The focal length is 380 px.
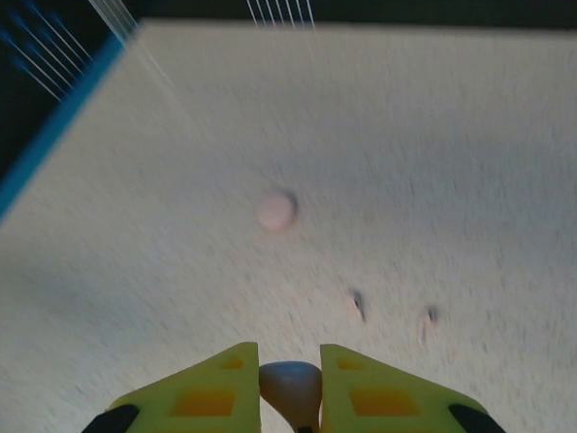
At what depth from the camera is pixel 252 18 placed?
665 mm

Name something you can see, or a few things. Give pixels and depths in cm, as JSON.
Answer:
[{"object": "smooth pale pink earbud", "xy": [292, 386], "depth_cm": 8.8}]

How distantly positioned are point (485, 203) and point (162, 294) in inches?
15.29

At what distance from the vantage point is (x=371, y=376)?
0.238 feet

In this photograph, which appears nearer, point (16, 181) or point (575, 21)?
point (575, 21)

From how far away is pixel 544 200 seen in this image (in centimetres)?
39.4

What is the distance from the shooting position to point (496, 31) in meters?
0.514

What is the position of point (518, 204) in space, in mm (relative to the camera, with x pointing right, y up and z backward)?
(243, 13, -400)

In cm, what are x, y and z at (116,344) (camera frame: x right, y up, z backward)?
(-20.7, -15.4, -45.0)

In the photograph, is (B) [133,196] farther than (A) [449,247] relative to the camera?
Yes

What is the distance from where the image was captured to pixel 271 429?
36.2cm

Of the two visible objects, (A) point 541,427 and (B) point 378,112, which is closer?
(A) point 541,427

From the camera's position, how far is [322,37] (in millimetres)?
605

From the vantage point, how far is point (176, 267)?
0.478 m

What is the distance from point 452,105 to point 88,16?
0.705m

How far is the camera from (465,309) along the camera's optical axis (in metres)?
0.366

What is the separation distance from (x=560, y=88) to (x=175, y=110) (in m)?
0.535

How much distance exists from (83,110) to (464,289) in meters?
0.688
